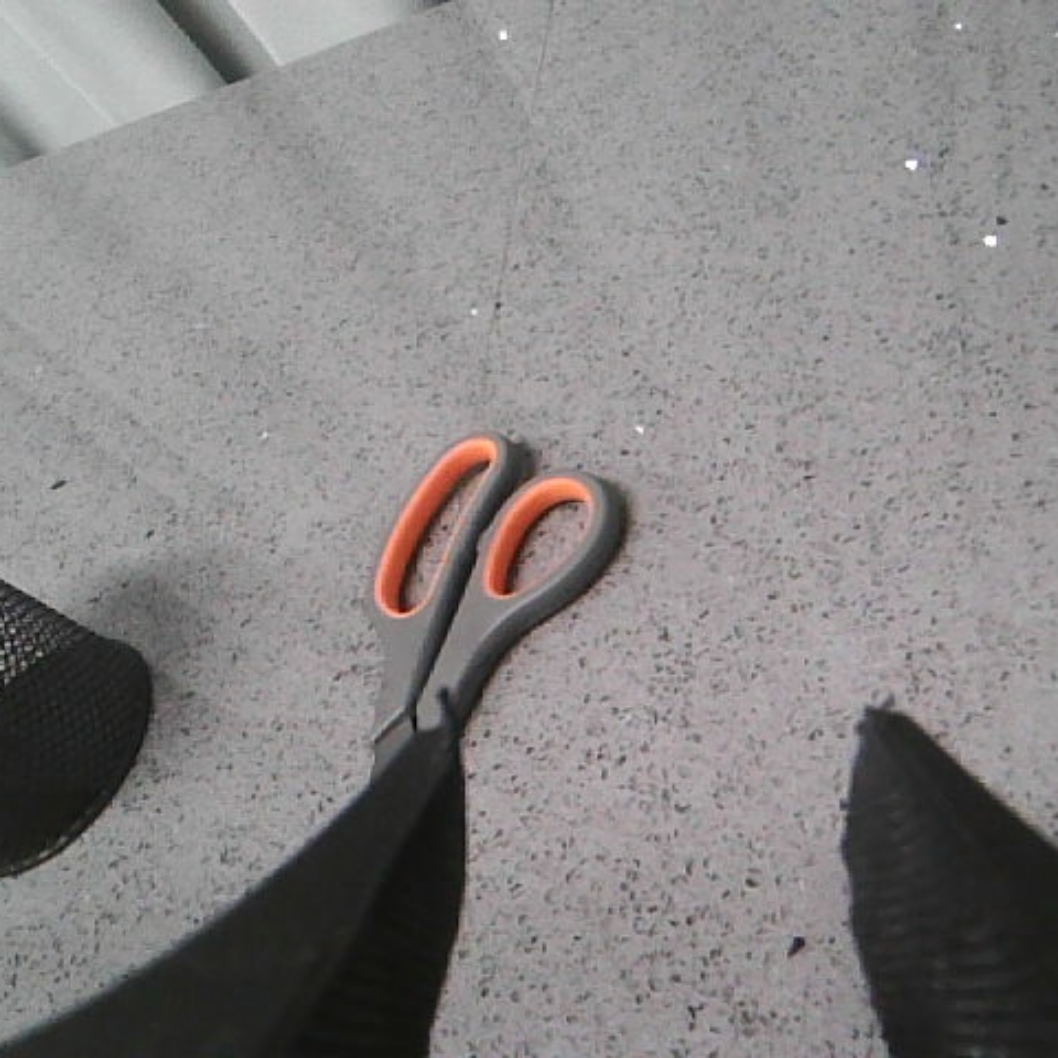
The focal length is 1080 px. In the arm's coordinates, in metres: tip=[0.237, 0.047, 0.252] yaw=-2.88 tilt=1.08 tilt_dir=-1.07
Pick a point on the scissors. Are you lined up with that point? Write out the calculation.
Scissors: pixel (444, 640)
Spot straight below the gripper: (961, 1042)
Error right in the picture ≈ -0.124 m
Error up in the picture ≈ 0.118 m
Picture right, in the arm's axes = (cos(yaw), sin(yaw)) = (cos(-2.88), sin(-2.88)) = (-0.966, -0.259)
Picture up, in the arm's axes = (-sin(yaw), cos(yaw)) = (0.259, -0.966)
Move = error right · picture right + error up · picture up = -0.124 · (-0.966, -0.259) + 0.118 · (0.259, -0.966) = (0.150, -0.082) m
Target = tip + move = (0.237, 0.047) + (0.150, -0.082) = (0.387, -0.035) m
Length of the move = √(0.150² + (-0.082)²) = 0.171 m
Lined up (within 0.02 m)? 0.171 ≥ 0.02, so no
